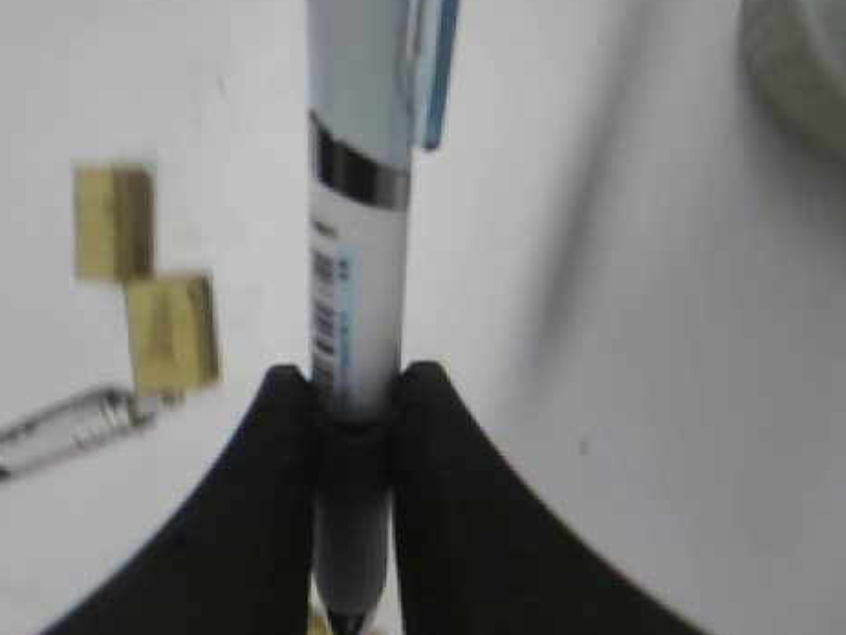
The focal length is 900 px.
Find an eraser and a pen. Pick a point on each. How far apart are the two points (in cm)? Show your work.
Eraser: pixel (169, 308), depth ≈ 25.3 cm
Pen: pixel (88, 421), depth ≈ 26.5 cm
Offset in the image plane ≈ 4.3 cm
Depth offset = 26.5 - 25.3 = 1.2 cm
Distance = sqrt(offset in the image plane^2 + depth offset^2) = sqrt(4.3^2 + 1.2^2) = 4.5 cm
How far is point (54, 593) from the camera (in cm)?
28.1
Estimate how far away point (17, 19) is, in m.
0.263
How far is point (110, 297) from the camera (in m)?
0.269
